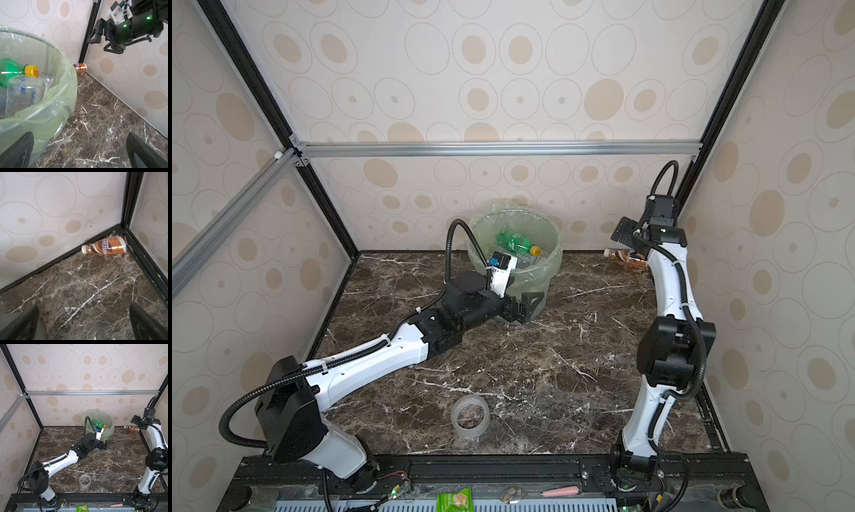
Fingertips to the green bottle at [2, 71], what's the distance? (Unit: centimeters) 19.9 centimetres
